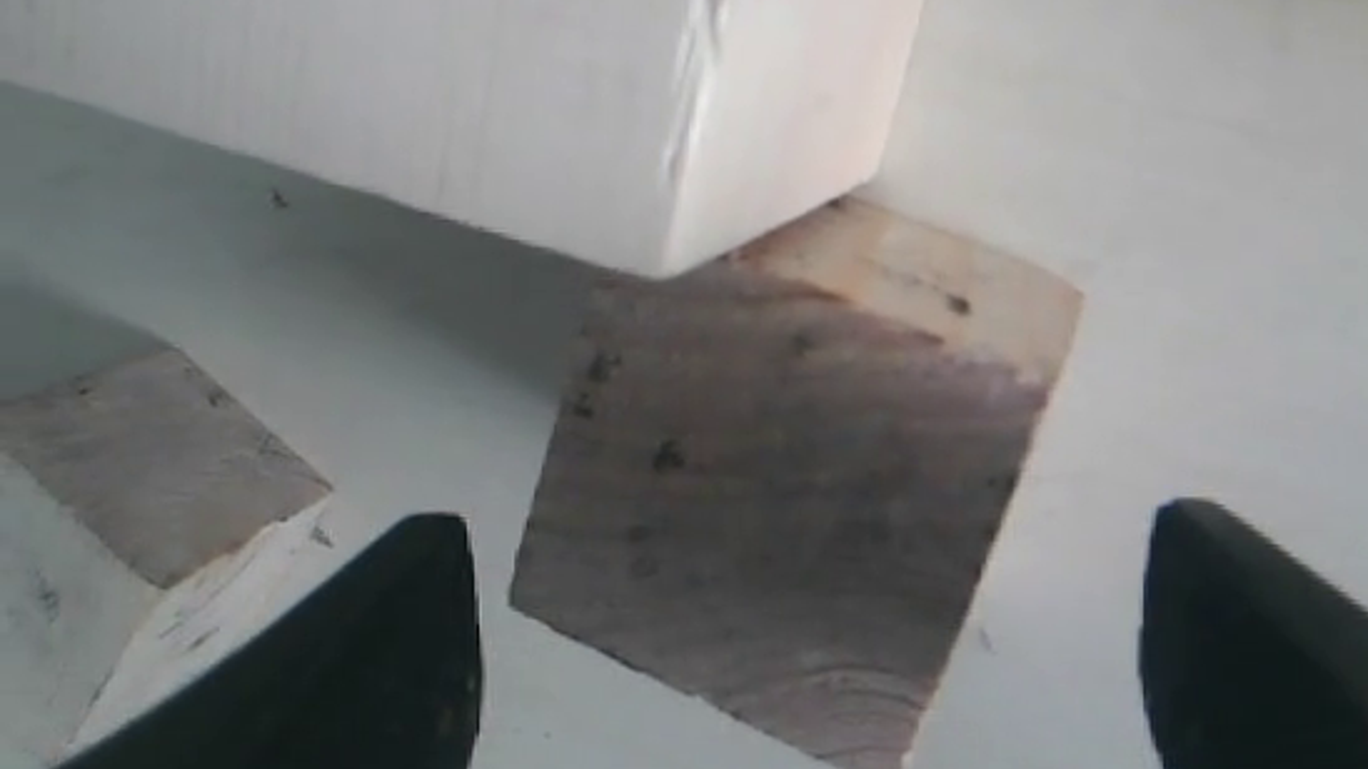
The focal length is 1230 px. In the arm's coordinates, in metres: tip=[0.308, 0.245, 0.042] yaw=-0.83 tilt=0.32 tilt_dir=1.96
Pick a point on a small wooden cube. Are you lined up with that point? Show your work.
Small wooden cube: at (795, 428)
Spot straight below the gripper: (829, 564)
Error right in the image: about -0.004 m
Error up in the image: about 0.015 m
Image right, in the arm's axes = (cos(yaw), sin(yaw)) = (cos(-0.83), sin(-0.83)) = (0.675, -0.738)
Image up, in the arm's axes = (-sin(yaw), cos(yaw)) = (0.738, 0.675)
Move = error right * image right + error up * image up = -0.004 * (0.675, -0.738) + 0.015 * (0.738, 0.675) = (0.008, 0.013) m
Target = tip + move = (0.308, 0.245) + (0.008, 0.013) = (0.316, 0.258) m
Length of the move = sqrt(0.008^2 + 0.013^2) = 0.015 m
Lined up (within 0.02 m)? 0.015 < 0.02, so yes
